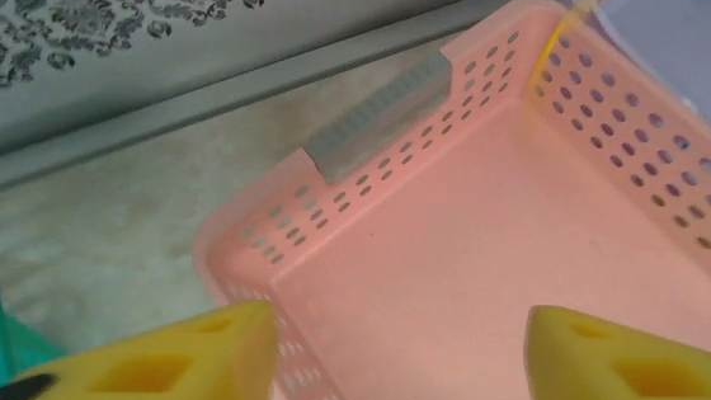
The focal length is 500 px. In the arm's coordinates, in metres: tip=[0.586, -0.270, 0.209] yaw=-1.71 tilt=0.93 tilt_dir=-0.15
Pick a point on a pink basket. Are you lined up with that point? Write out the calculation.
Pink basket: pixel (585, 196)
Where the gripper would land if it went straight down: (399, 376)
Error right in the picture: about 0.108 m
Error up in the picture: about 0.096 m
Picture right, in the arm's axes = (cos(yaw), sin(yaw)) = (cos(-1.71), sin(-1.71)) = (-0.139, -0.990)
Picture up, in the arm's axes = (-sin(yaw), cos(yaw)) = (0.990, -0.139)
Move = error right * picture right + error up * picture up = 0.108 * (-0.139, -0.990) + 0.096 * (0.990, -0.139) = (0.080, -0.120) m
Goal = tip + move = (0.586, -0.270) + (0.080, -0.120) = (0.666, -0.390) m
Length of the move = sqrt(0.080^2 + (-0.120)^2) = 0.144 m
Lined up (within 0.02 m)? 0.144 >= 0.02, so no
